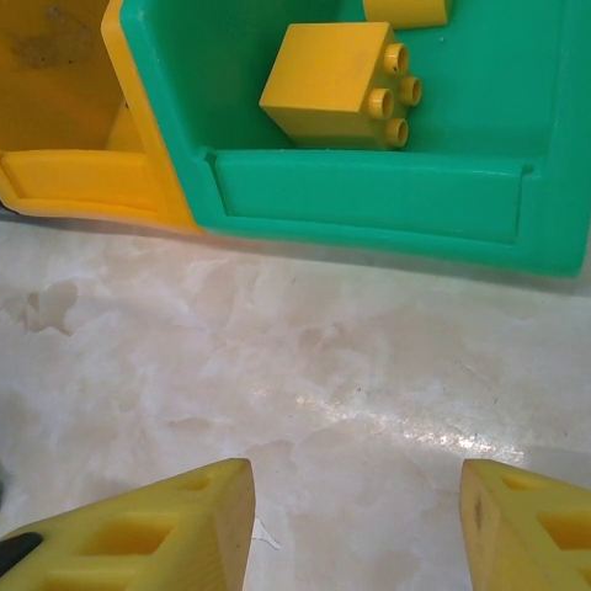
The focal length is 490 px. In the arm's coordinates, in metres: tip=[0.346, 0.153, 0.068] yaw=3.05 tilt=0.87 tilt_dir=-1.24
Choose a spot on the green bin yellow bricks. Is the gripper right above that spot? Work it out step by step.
Green bin yellow bricks: pixel (336, 85)
Where the gripper would land: (441, 475)
Error right in the image: about -0.015 m
Error up in the image: about 0.115 m
Image right, in the arm's axes = (cos(yaw), sin(yaw)) = (cos(3.05), sin(3.05)) = (-0.996, 0.091)
Image up, in the arm's axes = (-sin(yaw), cos(yaw)) = (-0.091, -0.996)
Move = error right * image right + error up * image up = -0.015 * (-0.996, 0.091) + 0.115 * (-0.091, -0.996) = (0.004, -0.116) m
Goal = tip + move = (0.346, 0.153) + (0.004, -0.116) = (0.350, 0.037) m
Distance to move = sqrt(0.004^2 + (-0.116)^2) = 0.116 m
Lined up (within 0.02 m)? 0.116 >= 0.02, so no
